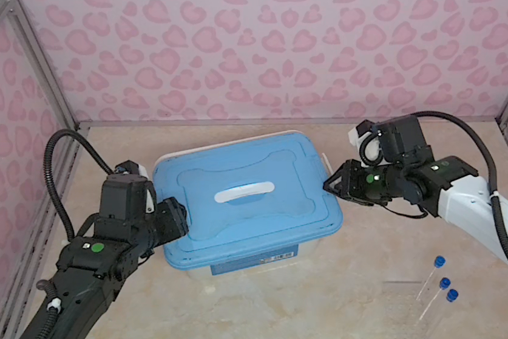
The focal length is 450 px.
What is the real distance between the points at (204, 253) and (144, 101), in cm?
57.3
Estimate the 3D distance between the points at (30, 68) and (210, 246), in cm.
65.9
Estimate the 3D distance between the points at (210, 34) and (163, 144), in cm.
31.9
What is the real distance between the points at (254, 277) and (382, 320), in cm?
26.8
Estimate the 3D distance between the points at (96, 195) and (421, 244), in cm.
75.7
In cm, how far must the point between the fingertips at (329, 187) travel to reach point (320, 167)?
6.5
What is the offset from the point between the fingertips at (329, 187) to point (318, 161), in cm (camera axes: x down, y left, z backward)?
-5.0, 1.3, -5.6
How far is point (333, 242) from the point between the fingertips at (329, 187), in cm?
19.0
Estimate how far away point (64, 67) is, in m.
1.13
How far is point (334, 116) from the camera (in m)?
1.26
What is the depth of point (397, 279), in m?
0.94
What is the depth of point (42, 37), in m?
1.06
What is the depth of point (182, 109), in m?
1.24
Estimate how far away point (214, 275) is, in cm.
92.8
